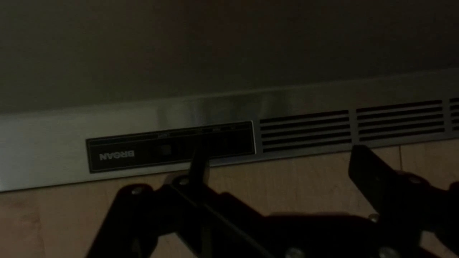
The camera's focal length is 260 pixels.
is the black BROAN control strip seen at x=128, y=151 thinner than 60 millimetres across
=> yes
The black BROAN control strip seen at x=128, y=151 — how long is it (mm)? Leave out the unit.
=> 143
